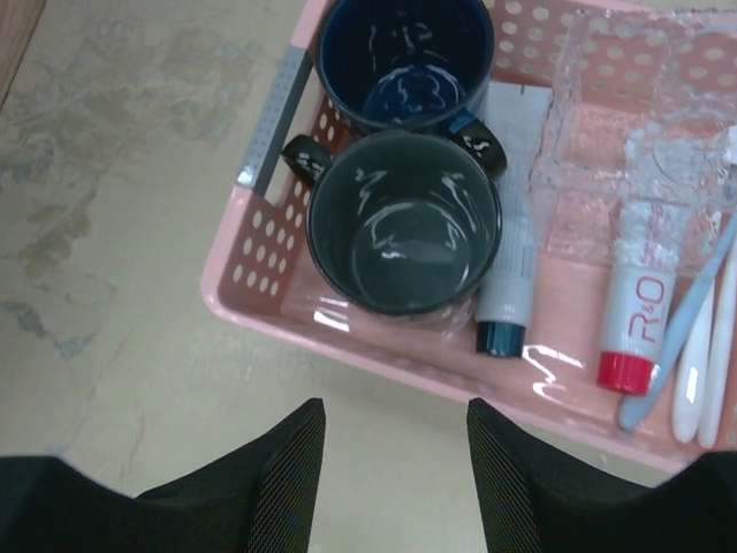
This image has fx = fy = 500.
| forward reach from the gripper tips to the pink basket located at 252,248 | 12.3 centimetres. |
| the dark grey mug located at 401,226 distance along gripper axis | 16.7 centimetres. |
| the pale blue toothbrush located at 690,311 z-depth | 28.3 centimetres. |
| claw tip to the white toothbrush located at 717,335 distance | 22.9 centimetres. |
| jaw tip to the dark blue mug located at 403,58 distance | 22.8 centimetres. |
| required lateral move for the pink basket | Left. |
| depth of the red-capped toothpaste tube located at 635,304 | 27.2 centimetres. |
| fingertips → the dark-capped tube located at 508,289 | 14.9 centimetres. |
